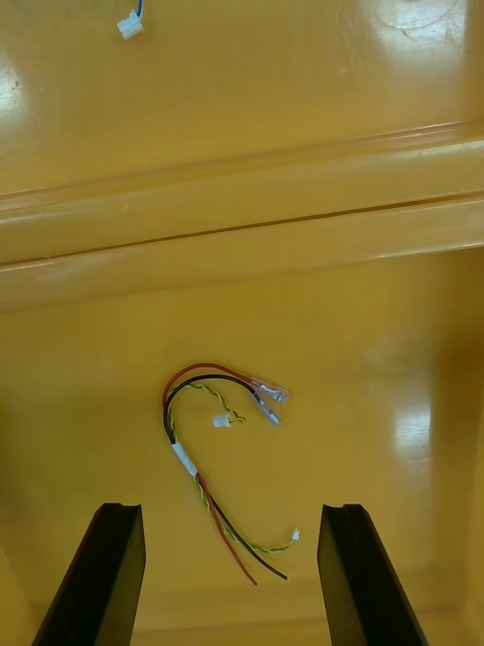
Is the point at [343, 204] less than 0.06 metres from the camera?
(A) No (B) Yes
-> (A) No
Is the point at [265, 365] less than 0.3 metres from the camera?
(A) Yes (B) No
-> (A) Yes
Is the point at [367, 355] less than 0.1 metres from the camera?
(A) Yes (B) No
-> (B) No
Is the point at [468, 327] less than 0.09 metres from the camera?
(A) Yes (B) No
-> (B) No
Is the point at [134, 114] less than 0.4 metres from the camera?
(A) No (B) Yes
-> (B) Yes
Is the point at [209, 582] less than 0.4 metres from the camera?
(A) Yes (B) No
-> (A) Yes
